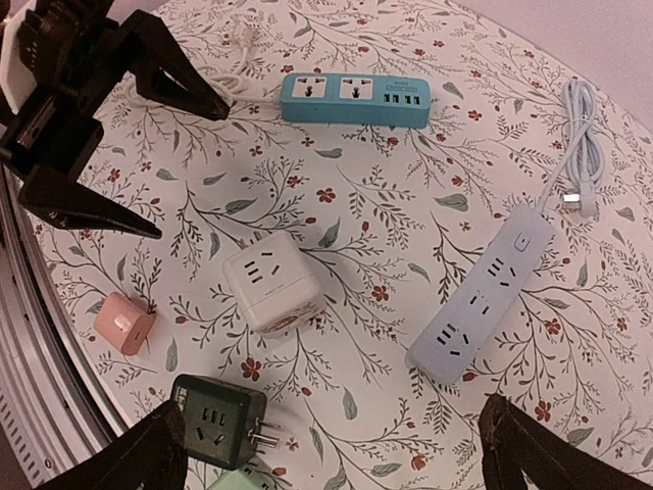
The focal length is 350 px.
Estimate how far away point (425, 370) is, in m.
0.23
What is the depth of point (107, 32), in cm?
14.5
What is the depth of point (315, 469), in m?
0.23
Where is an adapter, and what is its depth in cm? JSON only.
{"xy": [461, 327], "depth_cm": 24.2}
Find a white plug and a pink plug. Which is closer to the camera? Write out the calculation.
White plug: pixel (275, 288), depth ≈ 23.1 cm
Pink plug: pixel (123, 324), depth ≈ 25.6 cm
Depths: 23.1 < 25.6
Closer to the camera: white plug
